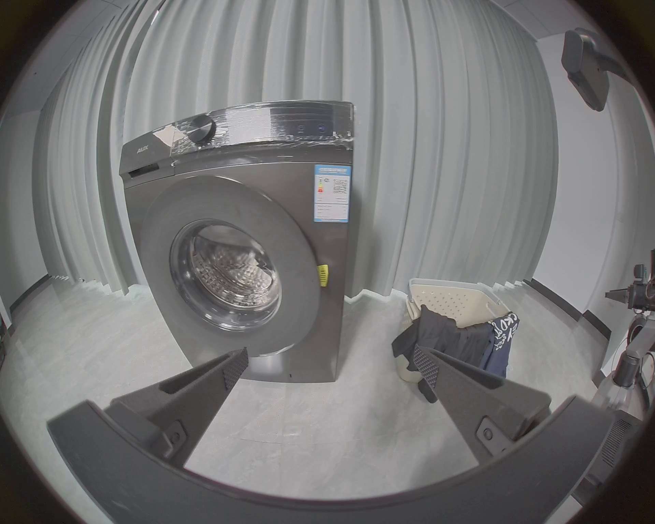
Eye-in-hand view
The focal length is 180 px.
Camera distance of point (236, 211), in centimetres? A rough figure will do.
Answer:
30 centimetres.
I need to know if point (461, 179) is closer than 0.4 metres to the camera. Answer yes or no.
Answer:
No.
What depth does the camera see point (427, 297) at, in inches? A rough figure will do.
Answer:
27 inches.
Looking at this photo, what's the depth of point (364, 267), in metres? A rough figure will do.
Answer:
1.07 metres.
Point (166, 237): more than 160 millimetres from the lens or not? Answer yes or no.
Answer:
Yes.
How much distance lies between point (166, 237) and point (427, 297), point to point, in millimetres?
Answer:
890 millimetres.
